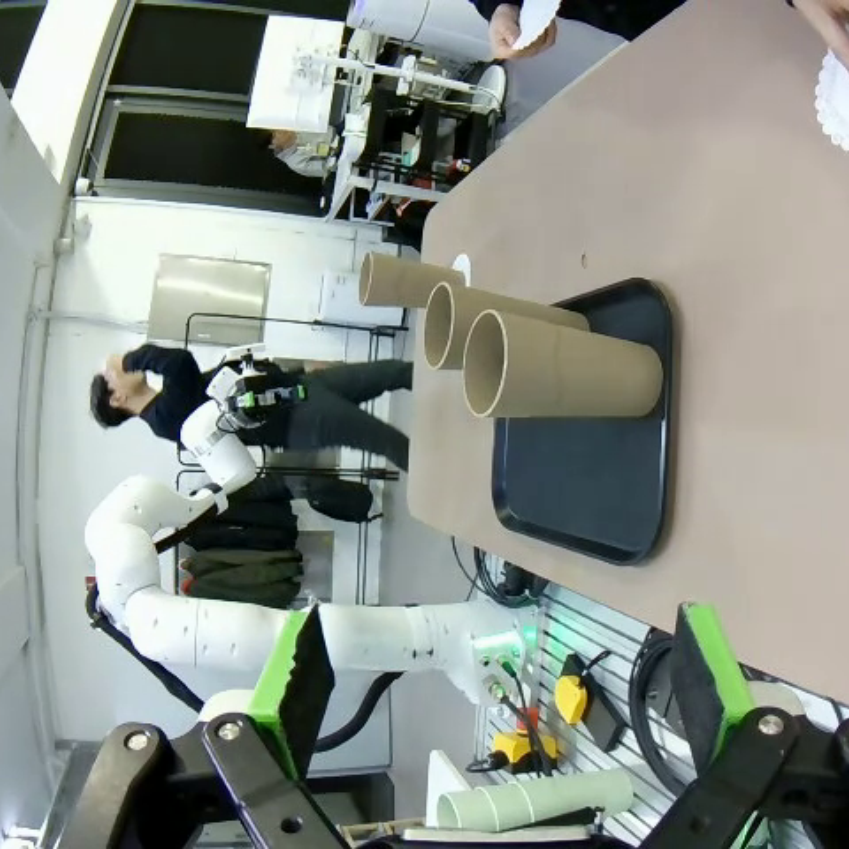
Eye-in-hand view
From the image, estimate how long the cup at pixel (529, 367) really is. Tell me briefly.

Somewhere around 17.1 cm.

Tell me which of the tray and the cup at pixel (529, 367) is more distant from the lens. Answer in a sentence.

That's the tray.

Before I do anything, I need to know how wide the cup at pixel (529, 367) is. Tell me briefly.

Somewhere near 7.2 cm.

